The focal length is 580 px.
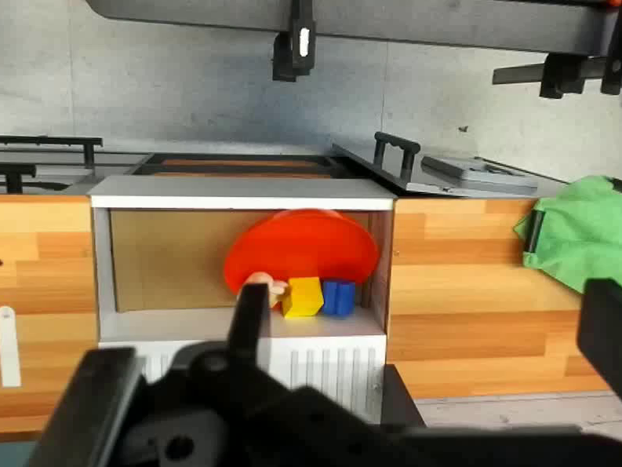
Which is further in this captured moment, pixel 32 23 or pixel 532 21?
pixel 32 23

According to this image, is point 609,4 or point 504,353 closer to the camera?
point 609,4

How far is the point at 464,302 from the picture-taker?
0.696 meters

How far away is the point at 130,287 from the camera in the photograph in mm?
715

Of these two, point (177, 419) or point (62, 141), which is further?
point (62, 141)

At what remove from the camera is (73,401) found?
102 mm

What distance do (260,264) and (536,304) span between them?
348mm

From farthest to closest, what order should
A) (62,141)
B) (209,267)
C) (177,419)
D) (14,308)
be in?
(62,141) > (209,267) > (14,308) > (177,419)

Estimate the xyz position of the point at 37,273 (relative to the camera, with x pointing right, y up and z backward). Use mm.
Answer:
(-290, -43, -622)

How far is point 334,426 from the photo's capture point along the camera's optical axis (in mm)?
87

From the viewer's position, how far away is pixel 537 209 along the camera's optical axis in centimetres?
67.0

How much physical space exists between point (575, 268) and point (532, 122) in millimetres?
720

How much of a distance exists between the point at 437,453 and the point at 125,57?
1.205 m

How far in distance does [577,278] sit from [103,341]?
561 mm

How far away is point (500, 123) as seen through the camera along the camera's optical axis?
129.8 centimetres

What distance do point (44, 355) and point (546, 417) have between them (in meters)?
0.587

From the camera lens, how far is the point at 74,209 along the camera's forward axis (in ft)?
2.007

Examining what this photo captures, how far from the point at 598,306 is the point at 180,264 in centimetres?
61.3

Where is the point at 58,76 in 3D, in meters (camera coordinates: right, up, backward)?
(-0.495, 0.308, -1.157)

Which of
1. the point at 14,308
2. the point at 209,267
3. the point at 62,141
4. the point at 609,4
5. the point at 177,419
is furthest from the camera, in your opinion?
the point at 62,141

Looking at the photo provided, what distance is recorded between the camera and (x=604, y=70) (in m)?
0.494

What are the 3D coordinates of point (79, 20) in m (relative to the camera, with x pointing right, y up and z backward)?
(-0.446, 0.413, -1.139)

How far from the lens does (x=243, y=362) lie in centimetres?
11.5
